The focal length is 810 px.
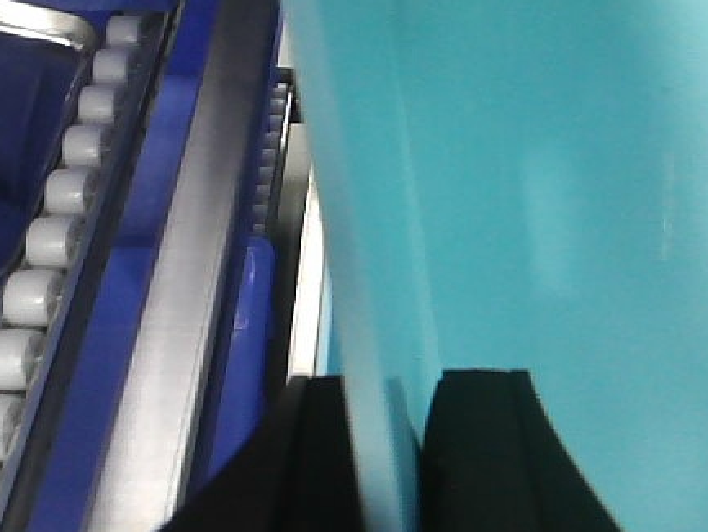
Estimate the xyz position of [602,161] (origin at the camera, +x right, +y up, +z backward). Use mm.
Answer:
(64, 27, -207)

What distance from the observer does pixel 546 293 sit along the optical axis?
20.4cm

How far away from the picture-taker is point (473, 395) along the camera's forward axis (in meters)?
0.101

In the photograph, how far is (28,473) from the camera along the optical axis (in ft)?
1.259

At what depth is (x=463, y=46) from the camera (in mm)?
211

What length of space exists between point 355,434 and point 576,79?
15.3 centimetres

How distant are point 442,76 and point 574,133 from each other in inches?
1.50

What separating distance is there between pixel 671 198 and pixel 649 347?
3.8 cm

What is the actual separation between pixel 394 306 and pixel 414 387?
25mm

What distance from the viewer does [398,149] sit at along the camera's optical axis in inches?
7.99

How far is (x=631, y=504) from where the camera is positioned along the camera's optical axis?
19.9 cm

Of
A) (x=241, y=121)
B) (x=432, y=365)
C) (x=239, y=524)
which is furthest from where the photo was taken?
(x=241, y=121)

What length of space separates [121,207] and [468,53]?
12.16 inches

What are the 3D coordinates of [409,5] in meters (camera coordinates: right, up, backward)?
(0.015, 0.070, -0.212)

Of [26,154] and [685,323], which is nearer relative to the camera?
[685,323]

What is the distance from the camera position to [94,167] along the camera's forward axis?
0.485 meters

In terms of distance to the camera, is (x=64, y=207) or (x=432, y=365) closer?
(x=432, y=365)

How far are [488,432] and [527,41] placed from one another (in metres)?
0.144

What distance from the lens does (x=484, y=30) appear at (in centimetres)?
21.1

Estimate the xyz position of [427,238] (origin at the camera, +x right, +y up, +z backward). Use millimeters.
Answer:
(19, 7, -204)

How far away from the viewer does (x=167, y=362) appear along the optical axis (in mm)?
362

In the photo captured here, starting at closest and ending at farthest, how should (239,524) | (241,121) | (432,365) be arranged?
(239,524) < (432,365) < (241,121)

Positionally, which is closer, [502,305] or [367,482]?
[367,482]
